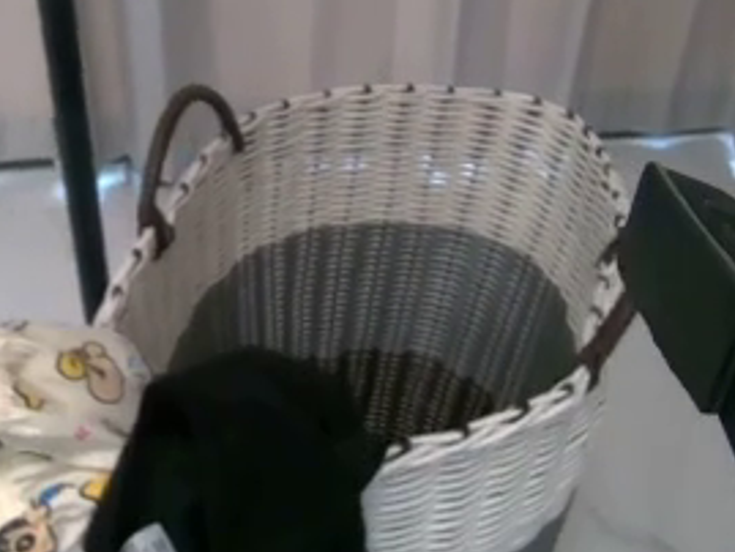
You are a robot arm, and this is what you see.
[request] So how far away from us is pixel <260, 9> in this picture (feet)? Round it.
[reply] 4 feet
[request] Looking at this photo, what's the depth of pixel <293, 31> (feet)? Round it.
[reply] 5 feet
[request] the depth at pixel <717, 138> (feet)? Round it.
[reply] 6 feet
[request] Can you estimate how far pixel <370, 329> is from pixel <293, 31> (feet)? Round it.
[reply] 2 feet
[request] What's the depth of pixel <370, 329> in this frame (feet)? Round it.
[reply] 3 feet
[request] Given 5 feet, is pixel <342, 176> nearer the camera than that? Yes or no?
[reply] yes
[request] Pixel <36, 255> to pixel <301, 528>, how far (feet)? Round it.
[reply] 3 feet
